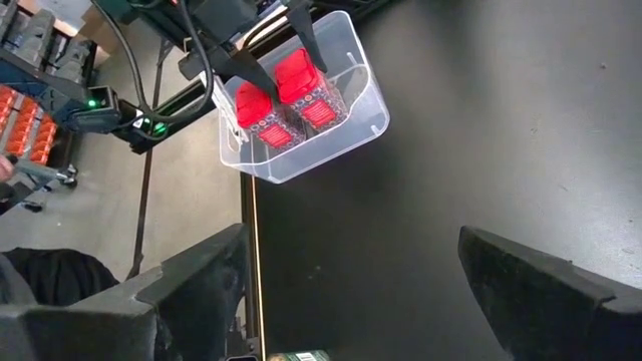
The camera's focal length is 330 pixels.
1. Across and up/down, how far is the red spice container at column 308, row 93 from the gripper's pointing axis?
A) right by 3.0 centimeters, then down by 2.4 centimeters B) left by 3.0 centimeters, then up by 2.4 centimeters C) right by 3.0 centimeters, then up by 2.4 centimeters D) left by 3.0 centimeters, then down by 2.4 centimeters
B)
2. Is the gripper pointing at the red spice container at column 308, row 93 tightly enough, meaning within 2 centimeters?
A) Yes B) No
B)
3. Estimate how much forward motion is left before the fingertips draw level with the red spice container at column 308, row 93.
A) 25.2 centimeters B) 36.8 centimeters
A)
